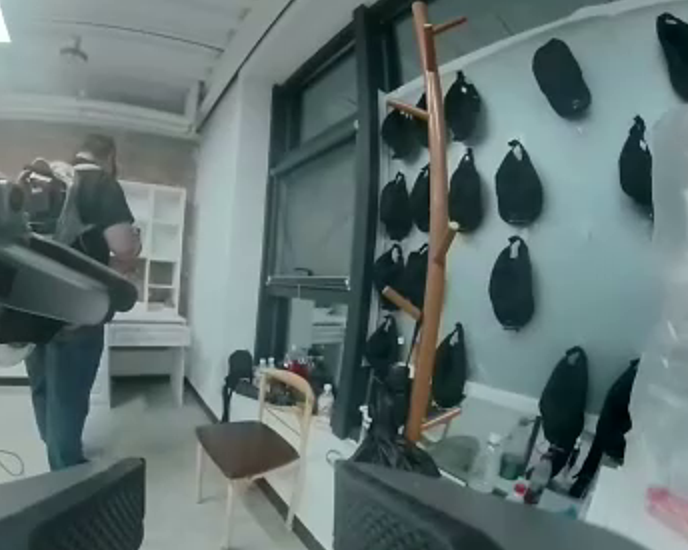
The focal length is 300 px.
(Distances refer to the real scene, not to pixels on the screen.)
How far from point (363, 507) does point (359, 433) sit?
140.1cm

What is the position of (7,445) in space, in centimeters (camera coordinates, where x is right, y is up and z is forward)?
(-186.9, -97.5, 85.0)

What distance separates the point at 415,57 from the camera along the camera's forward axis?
1.433 m

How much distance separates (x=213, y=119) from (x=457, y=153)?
2.192 meters

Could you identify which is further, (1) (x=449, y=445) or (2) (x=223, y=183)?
(2) (x=223, y=183)

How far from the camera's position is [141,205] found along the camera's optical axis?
2.178 m

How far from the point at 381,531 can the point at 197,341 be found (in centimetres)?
255.7

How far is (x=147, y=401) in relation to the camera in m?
1.949

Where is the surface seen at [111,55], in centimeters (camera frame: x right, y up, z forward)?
(-159.8, 180.6, 163.7)

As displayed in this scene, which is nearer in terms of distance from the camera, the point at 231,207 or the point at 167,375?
the point at 231,207

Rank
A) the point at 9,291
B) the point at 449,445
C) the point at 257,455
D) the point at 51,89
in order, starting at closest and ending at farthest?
the point at 9,291
the point at 257,455
the point at 449,445
the point at 51,89

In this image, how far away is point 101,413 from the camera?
5.064 feet

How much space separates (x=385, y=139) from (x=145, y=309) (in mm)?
2185

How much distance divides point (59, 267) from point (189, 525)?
1.387 metres

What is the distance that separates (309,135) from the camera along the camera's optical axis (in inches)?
82.05

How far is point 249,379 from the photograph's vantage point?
1764 mm

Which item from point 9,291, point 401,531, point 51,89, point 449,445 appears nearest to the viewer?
point 401,531

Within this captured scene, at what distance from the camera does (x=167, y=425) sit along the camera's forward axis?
1.674 metres

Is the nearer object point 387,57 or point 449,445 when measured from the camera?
point 449,445

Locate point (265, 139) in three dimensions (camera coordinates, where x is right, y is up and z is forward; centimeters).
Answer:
(-52.2, 100.3, 210.0)

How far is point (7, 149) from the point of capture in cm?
146.8

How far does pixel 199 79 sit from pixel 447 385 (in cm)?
293.1

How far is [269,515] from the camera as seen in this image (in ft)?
3.684
